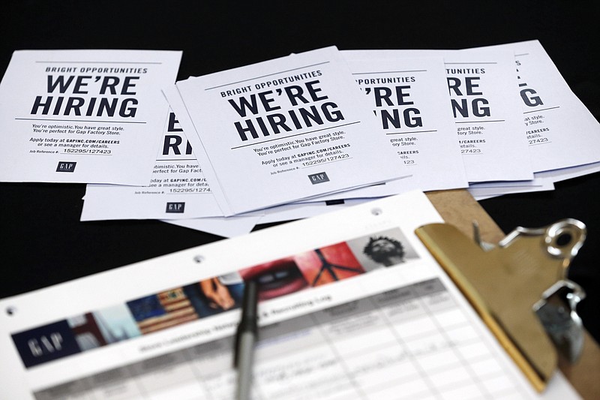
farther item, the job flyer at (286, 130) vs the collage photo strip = job flyer
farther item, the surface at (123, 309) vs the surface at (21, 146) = surface at (21, 146)
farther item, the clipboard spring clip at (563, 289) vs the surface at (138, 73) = surface at (138, 73)
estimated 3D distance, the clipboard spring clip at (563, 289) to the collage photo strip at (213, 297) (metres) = 0.189
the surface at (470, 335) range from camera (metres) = 0.544
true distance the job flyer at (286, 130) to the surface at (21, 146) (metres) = 0.173
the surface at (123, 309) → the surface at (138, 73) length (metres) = 0.255
